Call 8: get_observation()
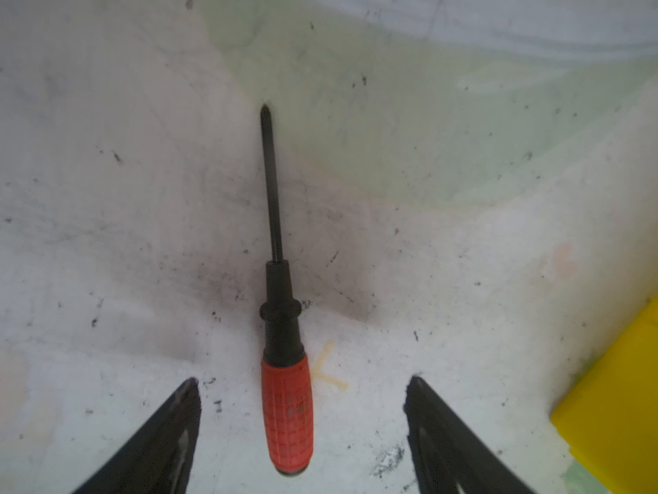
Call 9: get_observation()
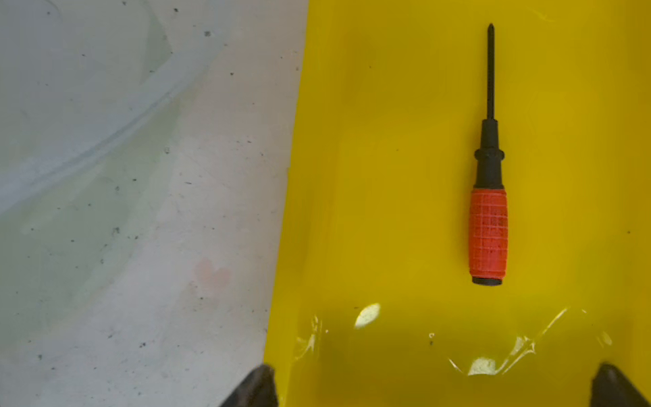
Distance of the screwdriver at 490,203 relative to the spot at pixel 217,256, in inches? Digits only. 5.4
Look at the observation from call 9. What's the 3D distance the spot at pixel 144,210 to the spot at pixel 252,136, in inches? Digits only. 2.4
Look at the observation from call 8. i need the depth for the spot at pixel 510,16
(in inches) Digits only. 4.1
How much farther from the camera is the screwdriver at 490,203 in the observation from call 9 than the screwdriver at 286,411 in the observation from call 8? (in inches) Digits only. 4.5
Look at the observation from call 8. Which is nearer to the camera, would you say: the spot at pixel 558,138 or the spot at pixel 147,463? spot at pixel 147,463
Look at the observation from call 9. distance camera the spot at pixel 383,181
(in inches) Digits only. 9.2
